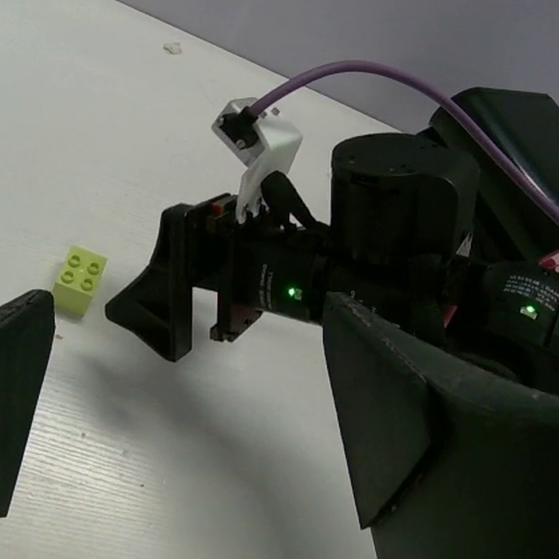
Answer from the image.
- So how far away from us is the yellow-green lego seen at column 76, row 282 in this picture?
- about 16.3 in
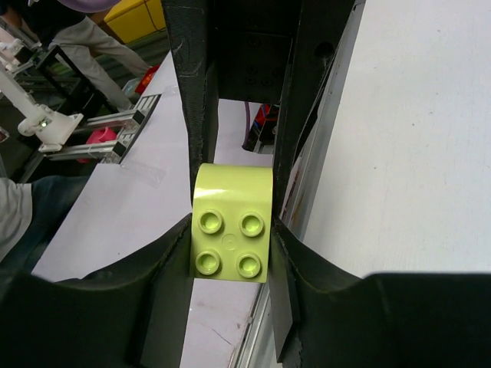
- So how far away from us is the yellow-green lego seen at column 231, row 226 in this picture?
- about 4.7 in
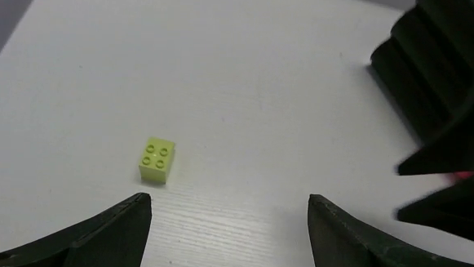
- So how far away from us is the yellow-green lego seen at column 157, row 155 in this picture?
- about 14.9 in
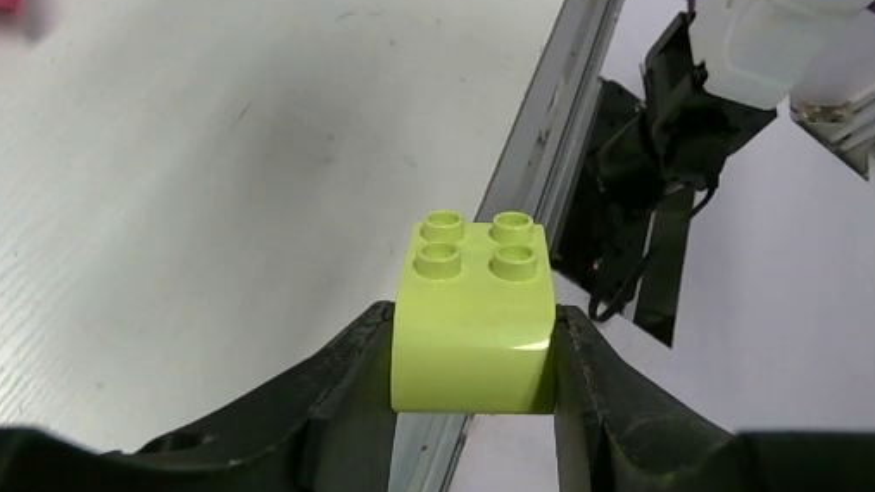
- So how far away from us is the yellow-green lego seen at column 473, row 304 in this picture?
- about 5.3 in
